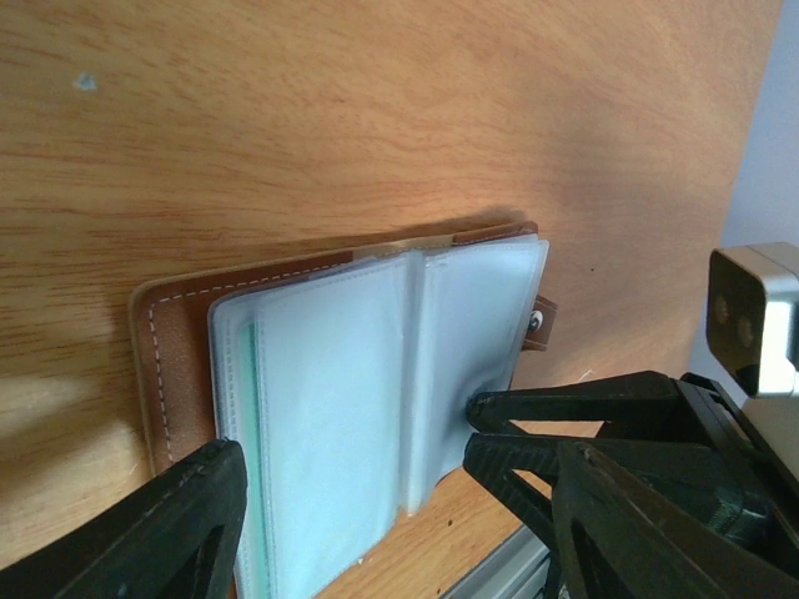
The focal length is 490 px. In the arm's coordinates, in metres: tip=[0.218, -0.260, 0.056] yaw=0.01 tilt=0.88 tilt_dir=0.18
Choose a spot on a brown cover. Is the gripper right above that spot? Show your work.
Brown cover: at (167, 306)
Where the gripper would land: (288, 406)
Offset right in the picture ≈ -0.022 m
Offset up in the picture ≈ 0.030 m
Picture right, in the arm's axes = (cos(yaw), sin(yaw)) = (cos(0.01), sin(0.01)) = (1.000, 0.010)
Picture up, in the arm's axes = (-sin(yaw), cos(yaw)) = (-0.010, 1.000)
Move = offset right * picture right + offset up * picture up = -0.022 * (1.000, 0.010) + 0.030 * (-0.010, 1.000) = (-0.022, 0.030) m
Target = tip + move = (0.218, -0.260) + (-0.022, 0.030) = (0.196, -0.230) m
Length of the move = sqrt((-0.022)^2 + 0.030^2) = 0.037 m
Lined up (within 0.02 m)? 0.037 >= 0.02, so no
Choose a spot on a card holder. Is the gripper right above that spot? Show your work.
Card holder: at (347, 371)
Where the gripper would land: (288, 406)
Offset right in the picture ≈ 0.020 m
Offset up in the picture ≈ 0.002 m
Picture right, in the arm's axes = (cos(yaw), sin(yaw)) = (cos(0.01), sin(0.01)) = (1.000, 0.010)
Picture up, in the arm's axes = (-sin(yaw), cos(yaw)) = (-0.010, 1.000)
Move = offset right * picture right + offset up * picture up = 0.020 * (1.000, 0.010) + 0.002 * (-0.010, 1.000) = (0.020, 0.002) m
Target = tip + move = (0.218, -0.260) + (0.020, 0.002) = (0.238, -0.258) m
Length of the move = sqrt(0.020^2 + 0.002^2) = 0.02010 m
Lined up (within 0.02 m)? 0.02010 >= 0.02, so no
